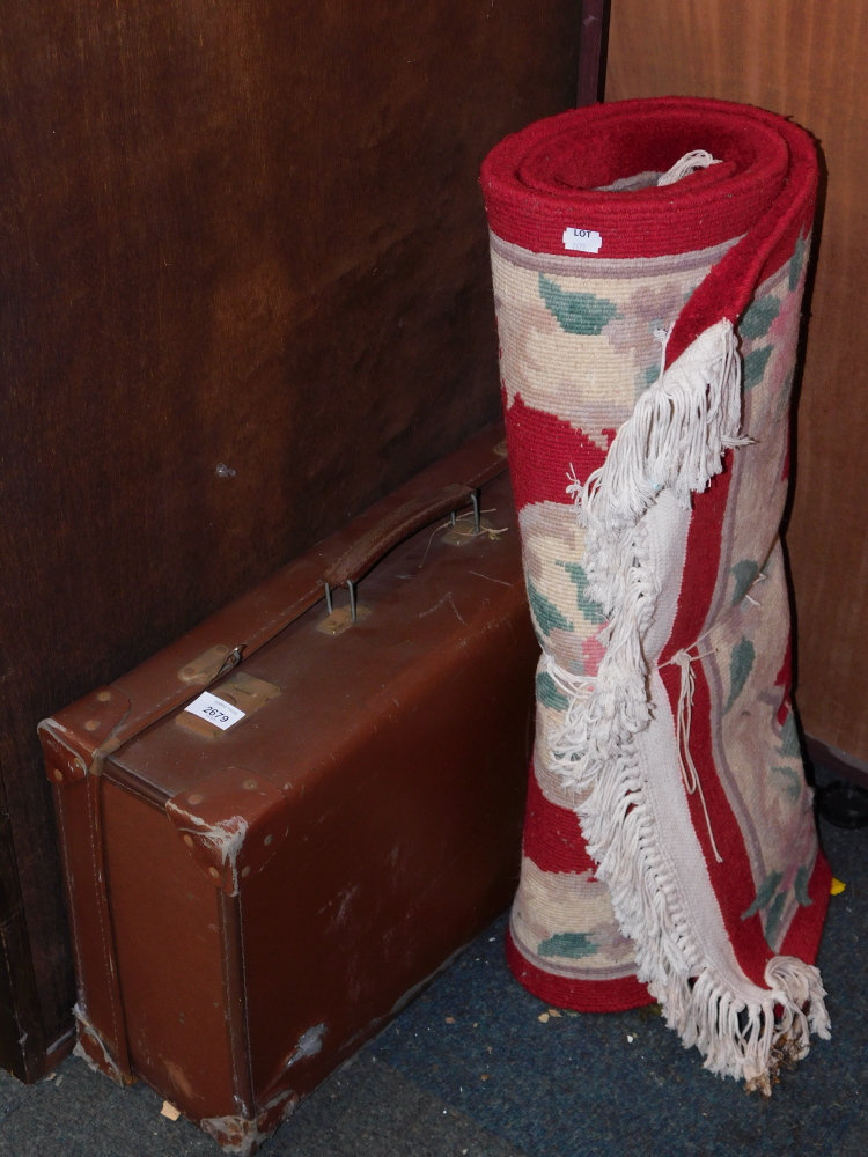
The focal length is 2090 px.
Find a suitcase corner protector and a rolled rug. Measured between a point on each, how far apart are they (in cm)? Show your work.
Suitcase corner protector: pixel (230, 825), depth ≈ 155.1 cm
Rolled rug: pixel (662, 569), depth ≈ 156.9 cm
Offset in the image plane ≈ 37.4 cm
Depth offset = 156.9 − 155.1 = 1.8 cm
Distance = √(offset in the image plane² + depth offset²) = √(37.4² + 1.8²) = 37.4 cm
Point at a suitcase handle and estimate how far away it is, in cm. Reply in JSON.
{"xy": [395, 536], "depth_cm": 173.5}
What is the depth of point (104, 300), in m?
1.558
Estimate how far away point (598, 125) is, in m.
1.627
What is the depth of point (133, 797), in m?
1.611
